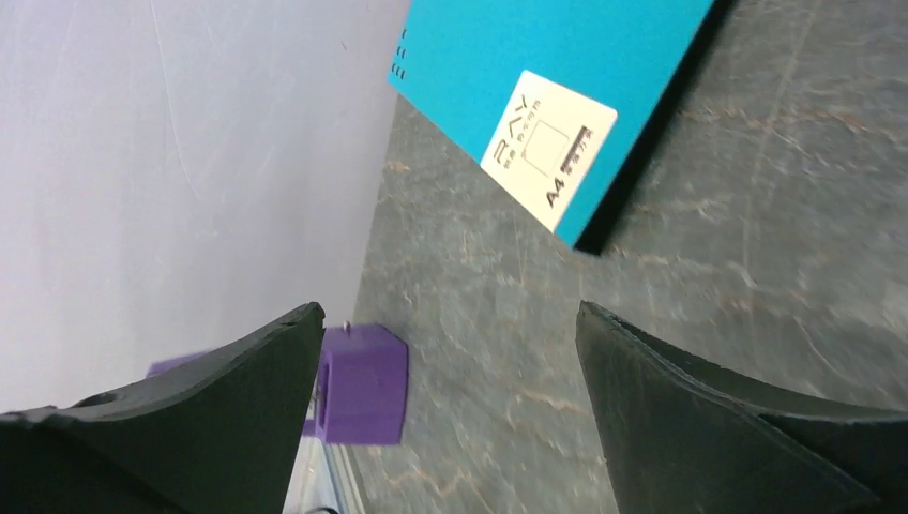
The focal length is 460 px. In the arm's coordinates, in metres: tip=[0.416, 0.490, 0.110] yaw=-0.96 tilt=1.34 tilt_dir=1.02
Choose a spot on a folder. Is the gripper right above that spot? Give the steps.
Folder: at (503, 64)
Going straight down, the gripper lands at: (637, 322)
Offset right in the image ≈ -0.059 m
Offset up in the image ≈ 0.151 m
Image right, in the arm's axes = (cos(yaw), sin(yaw)) = (cos(-0.96), sin(-0.96)) = (0.574, -0.819)
Image up, in the arm's axes = (-sin(yaw), cos(yaw)) = (0.819, 0.574)
Move = offset right × image right + offset up × image up = -0.059 × (0.574, -0.819) + 0.151 × (0.819, 0.574) = (0.090, 0.135) m
Target = tip + move = (0.416, 0.490) + (0.090, 0.135) = (0.506, 0.625) m
Distance to move = √(0.090² + 0.135²) = 0.162 m
Lined up (within 0.02 m)? 0.162 ≥ 0.02, so no
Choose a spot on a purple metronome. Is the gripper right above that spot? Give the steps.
Purple metronome: at (358, 387)
Going straight down, the gripper lands at: (637, 322)
Offset right in the image ≈ -0.255 m
Offset up in the image ≈ -0.036 m
Image right, in the arm's axes = (cos(yaw), sin(yaw)) = (cos(-0.96), sin(-0.96)) = (0.574, -0.819)
Image up, in the arm's axes = (-sin(yaw), cos(yaw)) = (0.819, 0.574)
Move = offset right × image right + offset up × image up = -0.255 × (0.574, -0.819) + (-0.036) × (0.819, 0.574) = (-0.176, 0.188) m
Target = tip + move = (0.416, 0.490) + (-0.176, 0.188) = (0.240, 0.678) m
Distance to move = √((-0.176)² + 0.188²) = 0.258 m
Lined up (within 0.02 m)? 0.258 ≥ 0.02, so no
